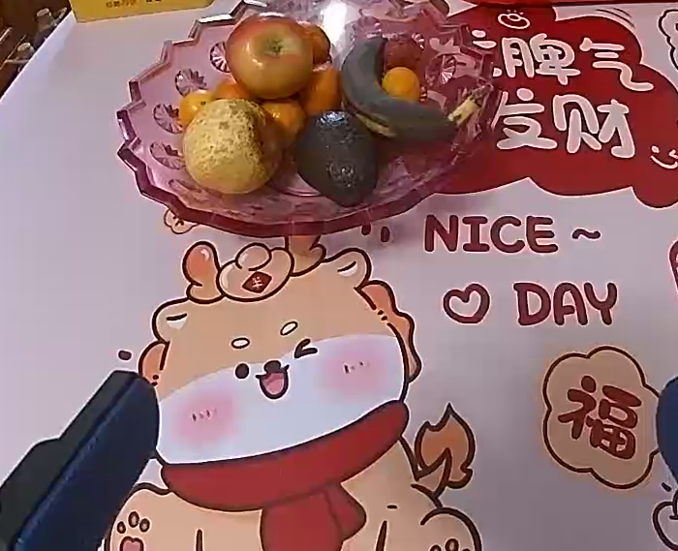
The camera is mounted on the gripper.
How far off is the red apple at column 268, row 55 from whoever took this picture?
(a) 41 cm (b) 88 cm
a
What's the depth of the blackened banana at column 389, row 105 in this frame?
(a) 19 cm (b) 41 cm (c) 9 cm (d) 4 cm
b
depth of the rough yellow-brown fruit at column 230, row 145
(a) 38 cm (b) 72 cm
a
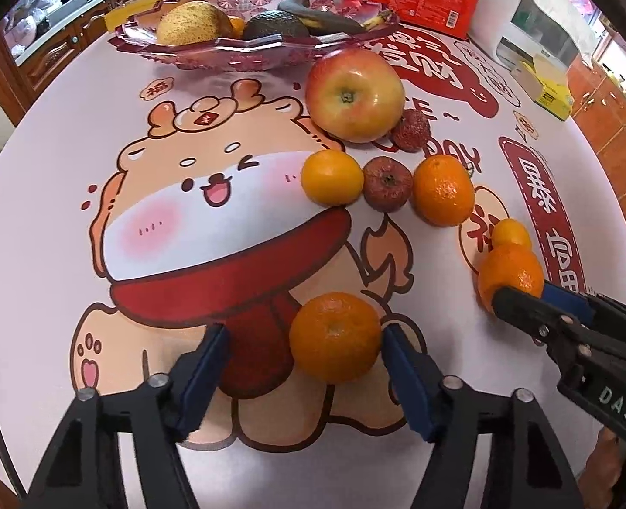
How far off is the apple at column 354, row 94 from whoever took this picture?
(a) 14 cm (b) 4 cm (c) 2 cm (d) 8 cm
a
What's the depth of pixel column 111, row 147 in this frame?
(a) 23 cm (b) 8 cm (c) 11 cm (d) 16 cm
d
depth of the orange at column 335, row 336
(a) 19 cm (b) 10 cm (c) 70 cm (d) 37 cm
b
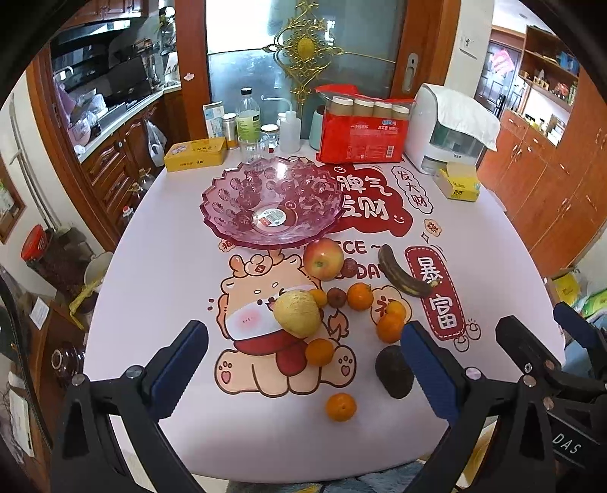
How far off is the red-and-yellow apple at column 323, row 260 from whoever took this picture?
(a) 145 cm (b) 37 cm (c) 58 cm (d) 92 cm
b
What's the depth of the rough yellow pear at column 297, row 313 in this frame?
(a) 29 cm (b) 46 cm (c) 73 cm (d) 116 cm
a
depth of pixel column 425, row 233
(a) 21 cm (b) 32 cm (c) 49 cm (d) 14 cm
c
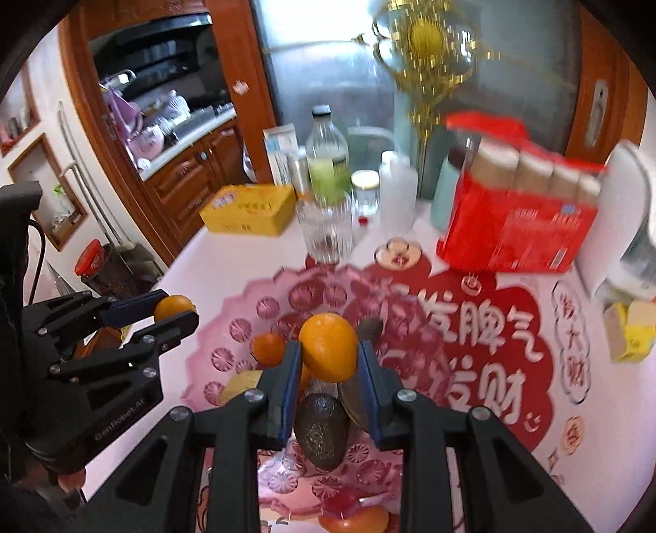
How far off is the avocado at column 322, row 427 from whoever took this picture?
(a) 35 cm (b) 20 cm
b
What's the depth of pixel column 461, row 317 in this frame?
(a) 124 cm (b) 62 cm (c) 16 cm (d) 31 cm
d
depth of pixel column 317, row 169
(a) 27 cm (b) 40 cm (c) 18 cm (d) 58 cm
b
